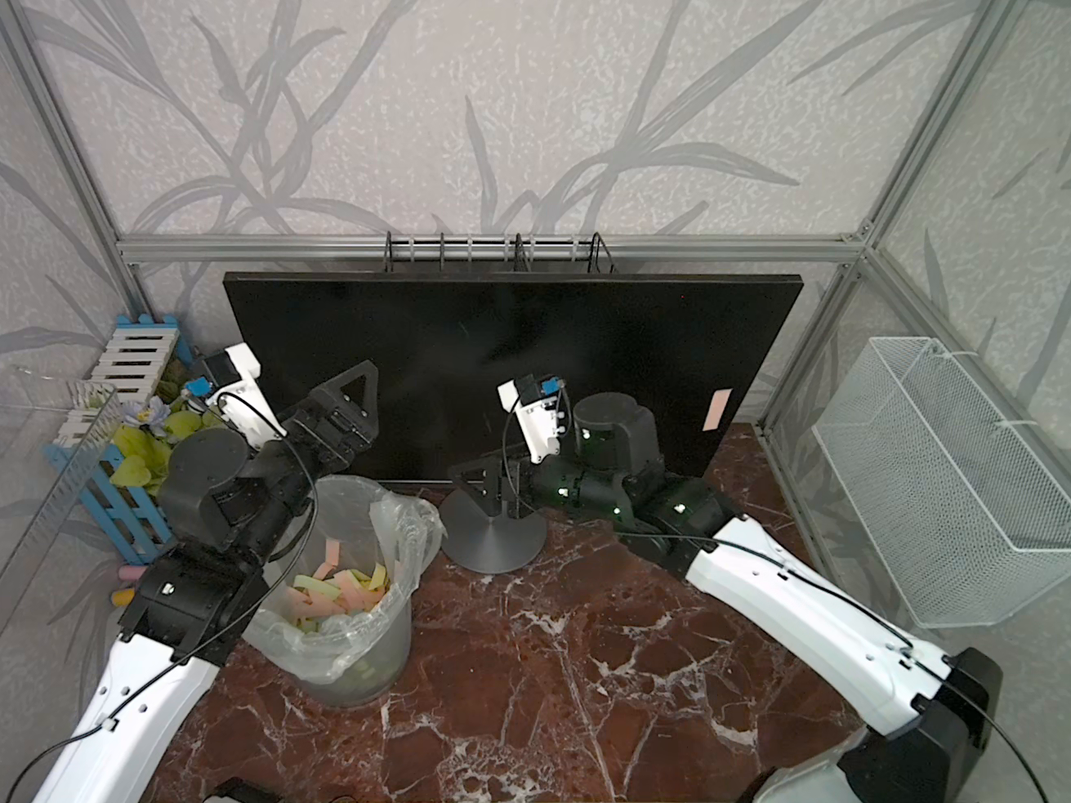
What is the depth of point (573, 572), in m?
1.02
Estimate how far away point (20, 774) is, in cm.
37.9
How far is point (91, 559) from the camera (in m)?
0.94
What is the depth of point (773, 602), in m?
0.47
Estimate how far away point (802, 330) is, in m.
1.11
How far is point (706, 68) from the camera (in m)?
0.80
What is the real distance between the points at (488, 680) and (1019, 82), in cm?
102.1
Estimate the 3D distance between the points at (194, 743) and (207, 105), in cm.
88.1
